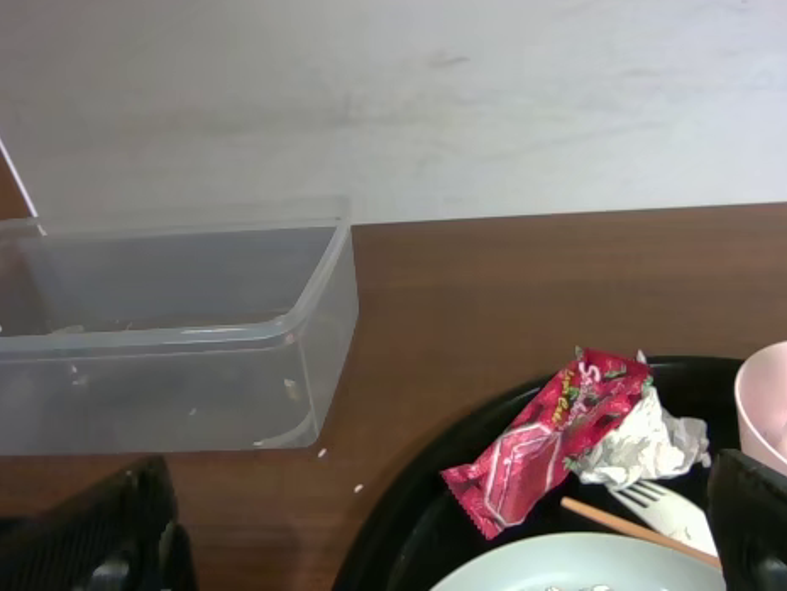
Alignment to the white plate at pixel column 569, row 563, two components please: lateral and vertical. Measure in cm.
Move 6 cm right and 15 cm down.
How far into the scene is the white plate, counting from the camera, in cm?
25 cm or so.
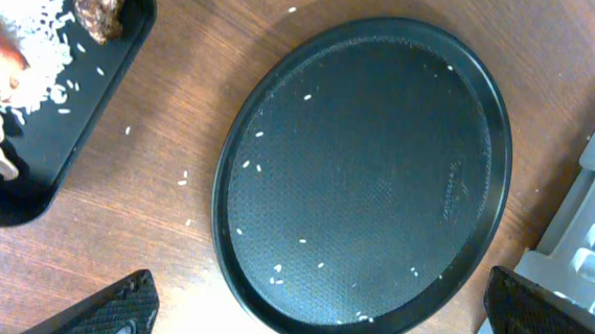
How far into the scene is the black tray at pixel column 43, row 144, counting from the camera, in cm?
25 cm or so.
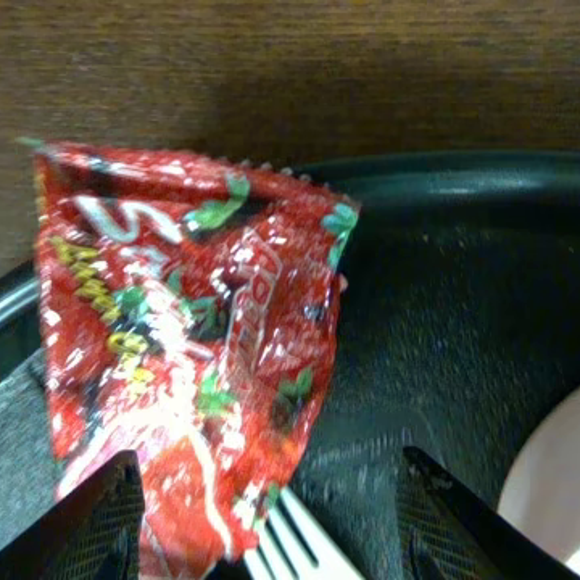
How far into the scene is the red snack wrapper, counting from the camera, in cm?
10 cm or so.
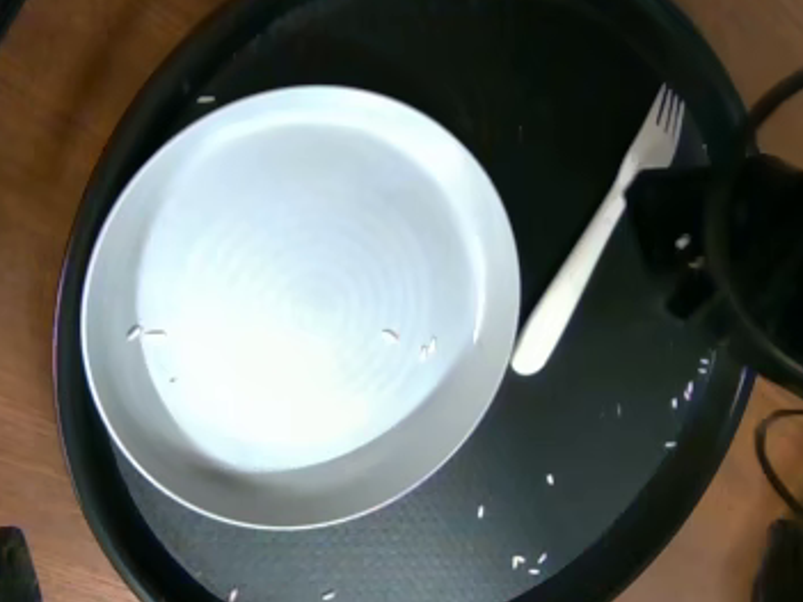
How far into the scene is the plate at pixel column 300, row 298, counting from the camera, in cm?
32 cm or so.
